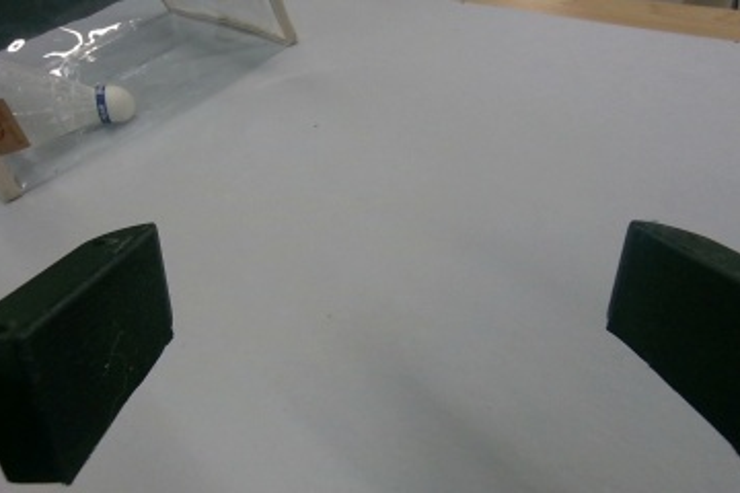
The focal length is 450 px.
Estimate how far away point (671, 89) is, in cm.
25.9
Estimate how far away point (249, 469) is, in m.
0.15
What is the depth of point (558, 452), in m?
0.14
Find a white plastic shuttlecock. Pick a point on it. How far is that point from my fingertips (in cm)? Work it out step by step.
Where the fingertips would meet: pixel (392, 272), depth ≈ 11.2 cm
White plastic shuttlecock: pixel (58, 107), depth ≈ 30.3 cm
Ahead = object depth - fingertip depth = 30.3 - 11.2 = 19.1 cm
Right of the fingertips ≈ -21.3 cm
Down from the fingertips ≈ -10.1 cm
Straight-line distance = √(ahead² + right² + down²) = √(19.1² + (-21.3)² + (-10.1)²) = 30.3 cm
